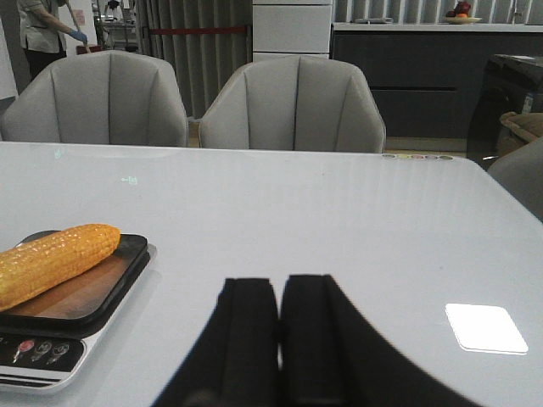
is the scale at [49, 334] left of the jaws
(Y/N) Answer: Y
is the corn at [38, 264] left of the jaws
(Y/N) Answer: Y
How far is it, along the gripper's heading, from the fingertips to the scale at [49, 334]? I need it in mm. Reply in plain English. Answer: Looking down the gripper's axis, the fingertips are behind the scale at [49, 334] by 180 mm.
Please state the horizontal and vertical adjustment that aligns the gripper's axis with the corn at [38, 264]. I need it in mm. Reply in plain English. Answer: Aligning the claw with the corn at [38, 264] in the gripper's own frame takes 201 mm to the left and 112 mm down.
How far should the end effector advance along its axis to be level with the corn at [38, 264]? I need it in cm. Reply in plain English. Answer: Depth-wise, along the approach, the corn at [38, 264] lies in front of the fingers by 21.5 cm.
